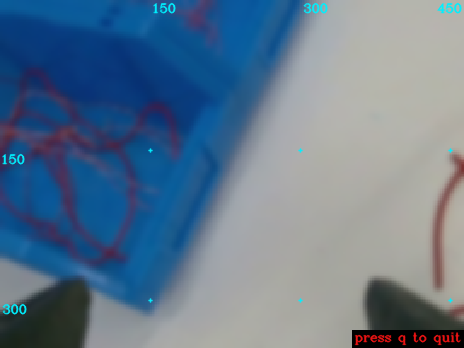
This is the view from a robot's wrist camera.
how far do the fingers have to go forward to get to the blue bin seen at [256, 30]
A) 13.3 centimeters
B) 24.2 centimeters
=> B
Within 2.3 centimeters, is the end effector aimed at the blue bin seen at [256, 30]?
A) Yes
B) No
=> B
